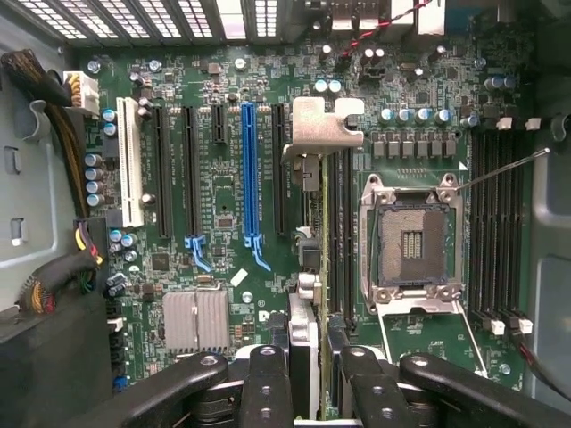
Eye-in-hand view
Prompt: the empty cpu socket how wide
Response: about 7.7cm

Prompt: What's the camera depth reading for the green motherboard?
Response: about 25.3cm

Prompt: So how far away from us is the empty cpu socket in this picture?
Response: about 25.5cm

